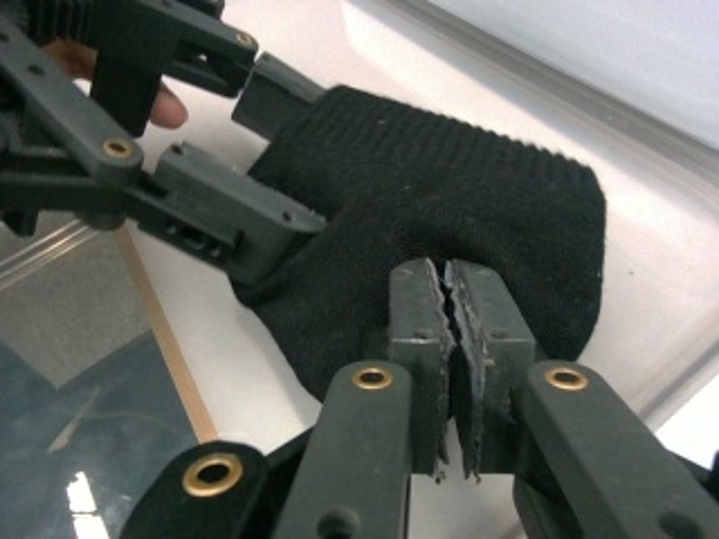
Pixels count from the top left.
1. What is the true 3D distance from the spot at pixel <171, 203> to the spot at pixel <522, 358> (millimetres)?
approx 66 millimetres
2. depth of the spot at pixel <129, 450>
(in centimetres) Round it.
It's roughly 14 centimetres from the lens.
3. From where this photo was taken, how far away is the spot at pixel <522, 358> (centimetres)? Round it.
7 centimetres or so.
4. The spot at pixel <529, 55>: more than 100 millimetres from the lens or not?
Yes.
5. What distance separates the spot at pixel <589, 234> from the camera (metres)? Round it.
Depth: 0.09 metres.
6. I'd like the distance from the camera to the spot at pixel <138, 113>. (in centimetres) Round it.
About 16 centimetres from the camera.
